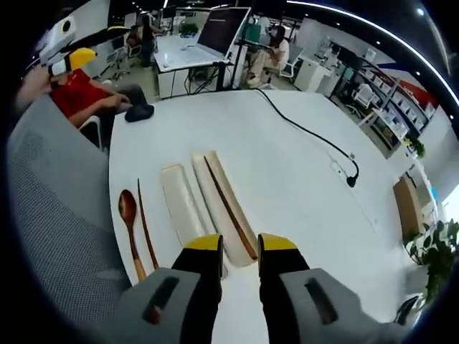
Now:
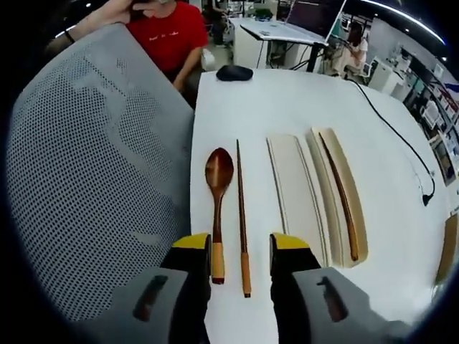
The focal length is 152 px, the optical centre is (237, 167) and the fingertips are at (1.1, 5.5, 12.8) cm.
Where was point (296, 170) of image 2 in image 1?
[182, 196]
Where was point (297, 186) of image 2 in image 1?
[184, 209]
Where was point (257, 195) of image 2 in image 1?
[155, 221]
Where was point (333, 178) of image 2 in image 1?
[218, 194]
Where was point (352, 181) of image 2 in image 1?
[233, 194]
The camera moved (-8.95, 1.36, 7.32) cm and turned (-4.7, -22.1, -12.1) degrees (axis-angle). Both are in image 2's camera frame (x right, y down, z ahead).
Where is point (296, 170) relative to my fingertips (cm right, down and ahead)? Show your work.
Same point in image 1: (182, 196)
Lens distortion: too large to triangulate
Estimated depth ~ 22.2 cm
Right of the camera ~ 9.1 cm
Down from the camera ~ 0.5 cm
From the fingertips = (right, down, depth) - fingertips = (9.1, 0.5, 22.2) - (1.1, 5.5, 12.8) = (8.0, -5.0, 9.4) cm
Between the fingers? no
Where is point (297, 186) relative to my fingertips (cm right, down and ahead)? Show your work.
Same point in image 1: (184, 209)
Lens distortion: too large to triangulate
Estimated depth ~ 20.9 cm
Right of the camera ~ 8.8 cm
Down from the camera ~ 2.8 cm
From the fingertips = (right, down, depth) - fingertips = (8.8, 2.8, 20.9) - (1.1, 5.5, 12.8) = (7.7, -2.7, 8.1) cm
Between the fingers? no
